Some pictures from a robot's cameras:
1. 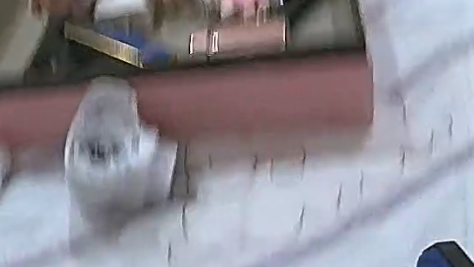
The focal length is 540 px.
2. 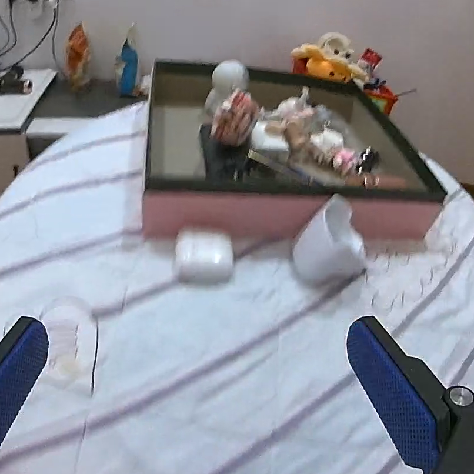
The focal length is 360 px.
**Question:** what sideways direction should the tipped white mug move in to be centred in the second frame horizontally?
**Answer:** left

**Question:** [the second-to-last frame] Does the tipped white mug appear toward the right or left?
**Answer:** left

